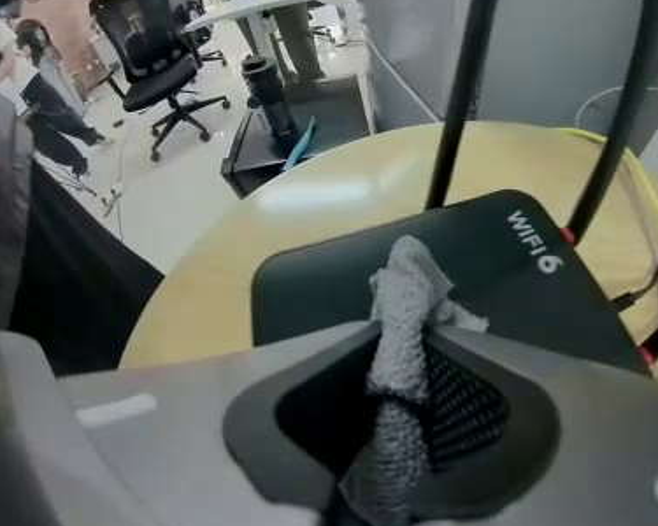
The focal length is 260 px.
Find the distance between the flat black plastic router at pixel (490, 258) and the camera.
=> Close to 0.116 metres.
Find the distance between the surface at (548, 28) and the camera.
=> Close to 0.157 metres.
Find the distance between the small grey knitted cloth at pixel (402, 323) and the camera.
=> Close to 0.102 metres.
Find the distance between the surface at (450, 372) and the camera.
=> Close to 0.080 metres.
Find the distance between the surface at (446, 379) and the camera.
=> Close to 0.083 metres.
